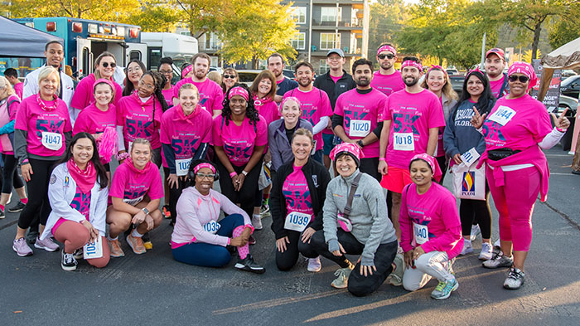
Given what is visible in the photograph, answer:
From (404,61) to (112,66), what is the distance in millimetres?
3489

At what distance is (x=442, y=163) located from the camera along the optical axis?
555 cm

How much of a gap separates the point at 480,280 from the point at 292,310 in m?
1.85

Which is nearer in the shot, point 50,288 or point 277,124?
point 50,288

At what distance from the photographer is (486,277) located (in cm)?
461

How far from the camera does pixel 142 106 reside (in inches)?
223

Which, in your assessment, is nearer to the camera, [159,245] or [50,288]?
[50,288]

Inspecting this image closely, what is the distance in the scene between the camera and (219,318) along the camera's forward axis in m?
3.75

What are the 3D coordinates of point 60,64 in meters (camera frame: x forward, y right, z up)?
(6.02, -2.81, 1.20)

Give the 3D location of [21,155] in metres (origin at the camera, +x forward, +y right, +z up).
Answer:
(4.94, -2.69, 0.07)

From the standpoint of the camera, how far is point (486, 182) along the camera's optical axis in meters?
5.18

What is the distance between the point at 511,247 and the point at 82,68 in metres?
13.2

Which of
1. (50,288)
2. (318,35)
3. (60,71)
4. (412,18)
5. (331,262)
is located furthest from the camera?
(318,35)

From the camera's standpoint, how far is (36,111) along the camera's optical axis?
501cm

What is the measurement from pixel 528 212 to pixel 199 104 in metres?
3.49

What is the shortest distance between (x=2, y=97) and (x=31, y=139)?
6.62 feet

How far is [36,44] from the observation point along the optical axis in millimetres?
8359

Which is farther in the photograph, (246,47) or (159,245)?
(246,47)

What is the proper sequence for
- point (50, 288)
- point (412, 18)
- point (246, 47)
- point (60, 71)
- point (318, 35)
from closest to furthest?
point (50, 288) < point (60, 71) < point (246, 47) < point (412, 18) < point (318, 35)

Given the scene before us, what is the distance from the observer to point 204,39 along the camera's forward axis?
4894 centimetres

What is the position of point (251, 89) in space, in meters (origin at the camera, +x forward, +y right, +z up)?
(6.15, -0.48, 0.92)

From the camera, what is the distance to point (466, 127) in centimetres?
502

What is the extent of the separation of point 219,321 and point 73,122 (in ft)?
11.4
